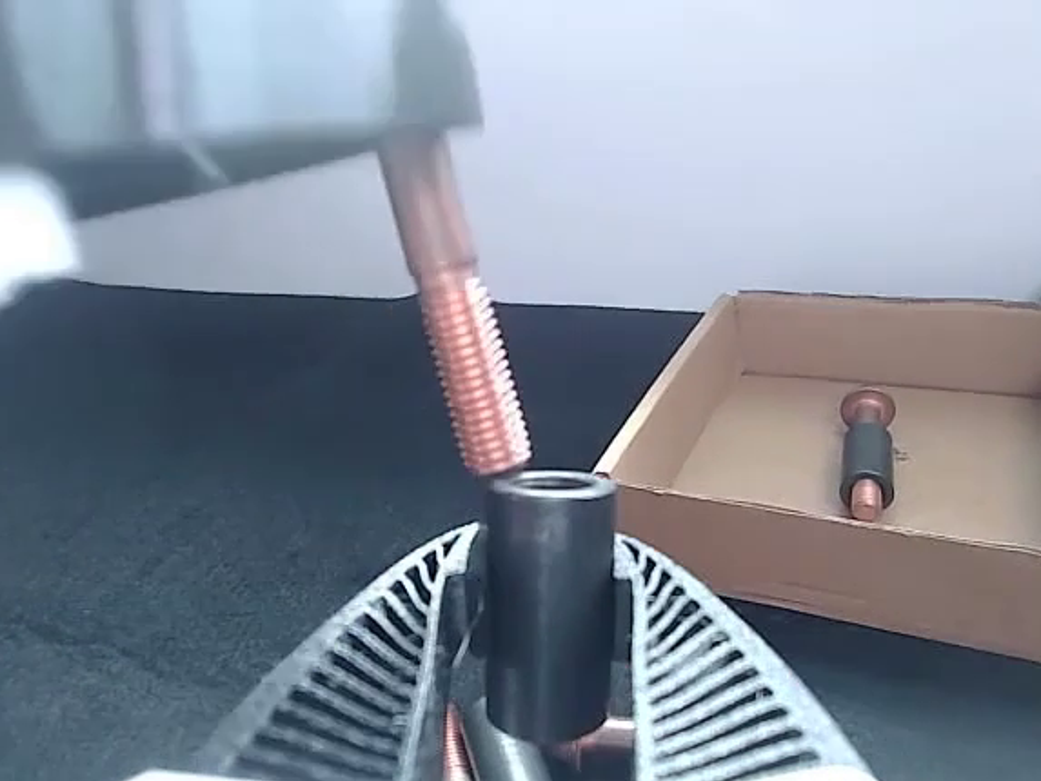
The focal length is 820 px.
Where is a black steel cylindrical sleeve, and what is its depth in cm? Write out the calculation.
Location: (549, 518)
Opposite edges: (485, 606), (612, 608)
Apparent size = √((612 − 485)² + (608 − 606)²) = 127 px
True size ≈ 1.9 cm
Depth = focal length × true size / apparent size = 820 × 1.9 / 127 = 12.3 cm
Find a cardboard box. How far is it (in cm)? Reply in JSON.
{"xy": [705, 444], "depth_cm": 35.1}
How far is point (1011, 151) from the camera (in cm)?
38.3
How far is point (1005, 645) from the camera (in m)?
0.23
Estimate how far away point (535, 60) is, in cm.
45.6
